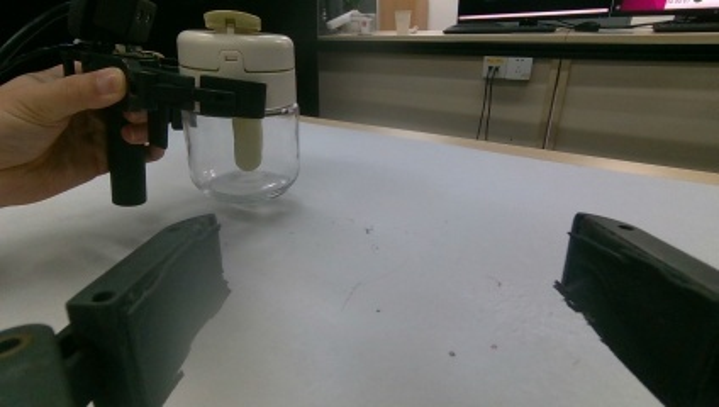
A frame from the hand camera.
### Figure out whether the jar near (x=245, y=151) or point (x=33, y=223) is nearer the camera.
Pretty sure it's the jar near (x=245, y=151).

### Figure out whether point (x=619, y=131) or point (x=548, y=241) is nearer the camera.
Pretty sure it's point (x=548, y=241).

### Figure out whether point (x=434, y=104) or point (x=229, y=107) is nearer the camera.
Pretty sure it's point (x=229, y=107).

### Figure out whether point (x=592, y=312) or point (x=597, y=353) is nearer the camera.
Pretty sure it's point (x=592, y=312).

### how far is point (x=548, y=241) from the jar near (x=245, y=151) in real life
It comes to 0.228 m.

